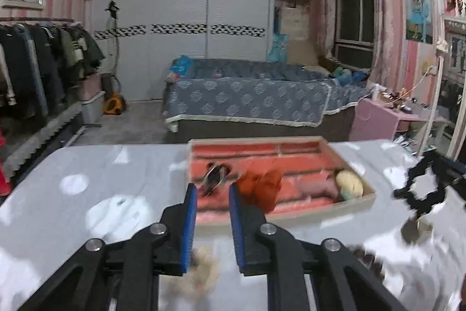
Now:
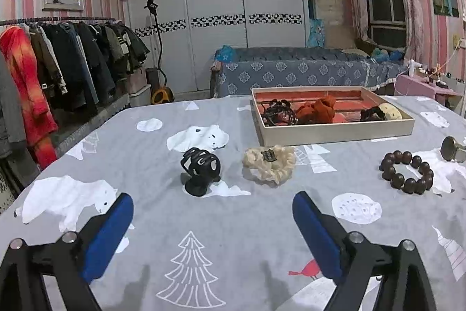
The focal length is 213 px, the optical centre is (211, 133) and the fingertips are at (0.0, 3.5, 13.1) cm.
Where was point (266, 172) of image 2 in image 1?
[185, 289]
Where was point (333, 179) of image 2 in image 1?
[263, 291]
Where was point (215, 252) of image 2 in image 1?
out of view
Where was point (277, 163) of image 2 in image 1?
[199, 274]
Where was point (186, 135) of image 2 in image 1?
[108, 208]
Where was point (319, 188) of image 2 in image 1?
[244, 306]
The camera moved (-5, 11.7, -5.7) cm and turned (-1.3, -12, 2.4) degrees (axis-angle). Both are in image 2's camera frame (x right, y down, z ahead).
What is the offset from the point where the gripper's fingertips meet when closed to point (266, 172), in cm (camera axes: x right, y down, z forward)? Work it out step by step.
Match in image 1: (185, 289)
Lens distortion: too large to triangulate
Depth by eye ≈ 24.5 cm
Right of the camera ≈ 6.6 cm
Down from the camera ≈ 4.7 cm
Offset = (right, down, depth) − fingertips = (6.6, 4.7, 24.5) − (0.0, 3.5, 13.1) = (6.6, 1.2, 11.4) cm
Between the fingers? no
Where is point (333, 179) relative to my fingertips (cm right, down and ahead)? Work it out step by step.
Match in image 1: (263, 291)
Lens distortion: too large to triangulate
Depth by eye ≈ 23.6 cm
Right of the camera ≈ 15.6 cm
Down from the camera ≈ 5.9 cm
Offset = (right, down, depth) − fingertips = (15.6, 5.9, 23.6) − (0.0, 3.5, 13.1) = (15.6, 2.4, 10.5) cm
Between the fingers? no
